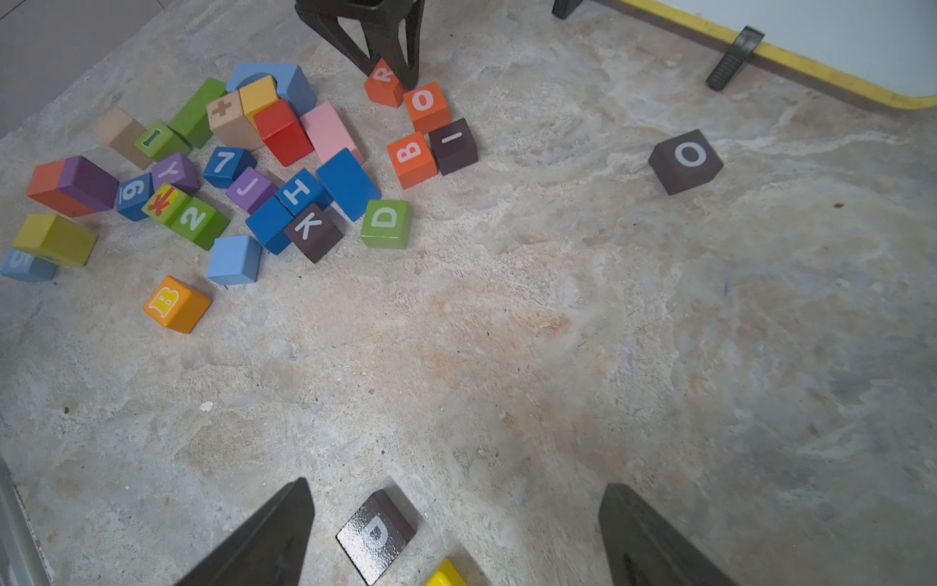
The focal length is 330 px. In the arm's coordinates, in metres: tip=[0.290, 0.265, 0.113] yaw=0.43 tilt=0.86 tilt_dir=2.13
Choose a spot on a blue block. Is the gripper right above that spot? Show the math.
Blue block: at (229, 161)
Spot straight below the gripper: (482, 477)
Gap right in the image ≈ -0.206 m
Gap up in the image ≈ 0.222 m
Image right, in the arm's axes = (cos(yaw), sin(yaw)) = (cos(0.43), sin(0.43)) = (0.909, 0.417)
Image up, in the arm's axes = (-sin(yaw), cos(yaw)) = (-0.417, 0.909)
Move = gap right × image right + gap up × image up = -0.206 × (0.909, 0.417) + 0.222 × (-0.417, 0.909) = (-0.280, 0.116) m
Goal = tip + move = (0.290, 0.265) + (-0.280, 0.116) = (0.010, 0.381) m
Distance to move = √((-0.280)² + 0.116²) = 0.303 m
Lined up (within 0.02 m)? 0.303 ≥ 0.02, so no
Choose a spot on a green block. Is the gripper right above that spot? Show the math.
Green block: at (388, 216)
Spot straight below the gripper: (482, 477)
Gap right in the image ≈ -0.063 m
Gap up in the image ≈ 0.160 m
Image right, in the arm's axes = (cos(yaw), sin(yaw)) = (cos(0.43), sin(0.43)) = (0.909, 0.417)
Image up, in the arm's axes = (-sin(yaw), cos(yaw)) = (-0.417, 0.909)
Move = gap right × image right + gap up × image up = -0.063 × (0.909, 0.417) + 0.160 × (-0.417, 0.909) = (-0.124, 0.119) m
Goal = tip + move = (0.290, 0.265) + (-0.124, 0.119) = (0.166, 0.384) m
Distance to move = √((-0.124)² + 0.119²) = 0.172 m
Lined up (within 0.02 m)? 0.172 ≥ 0.02, so no
